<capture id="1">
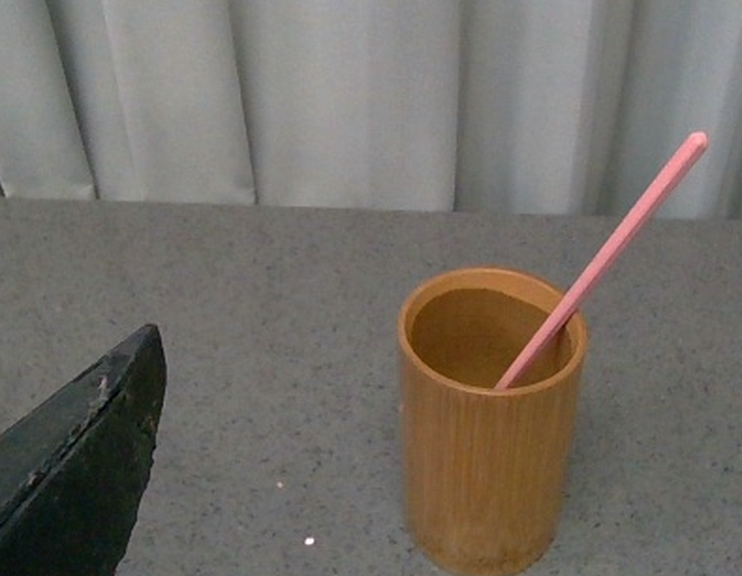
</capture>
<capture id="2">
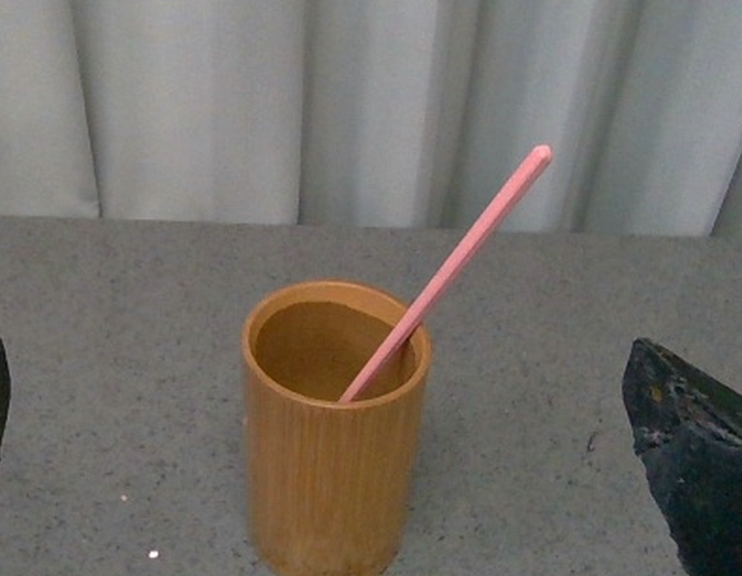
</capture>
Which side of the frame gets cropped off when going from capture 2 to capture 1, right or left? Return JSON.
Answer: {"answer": "right"}
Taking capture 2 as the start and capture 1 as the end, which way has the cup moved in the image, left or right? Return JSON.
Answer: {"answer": "right"}
